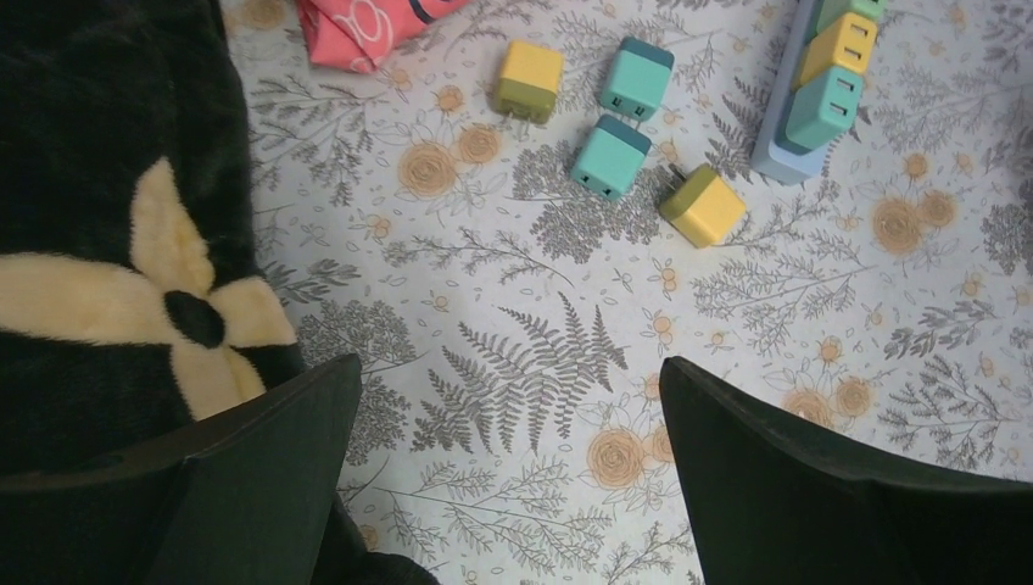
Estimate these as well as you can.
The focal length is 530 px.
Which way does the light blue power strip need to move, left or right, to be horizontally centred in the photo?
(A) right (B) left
(B) left
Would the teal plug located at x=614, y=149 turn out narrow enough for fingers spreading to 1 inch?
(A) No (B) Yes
(A) No
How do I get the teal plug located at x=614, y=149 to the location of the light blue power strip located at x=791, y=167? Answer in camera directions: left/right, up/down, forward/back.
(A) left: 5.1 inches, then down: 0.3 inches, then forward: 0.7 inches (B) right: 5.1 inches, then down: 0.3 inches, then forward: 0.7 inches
(B) right: 5.1 inches, then down: 0.3 inches, then forward: 0.7 inches
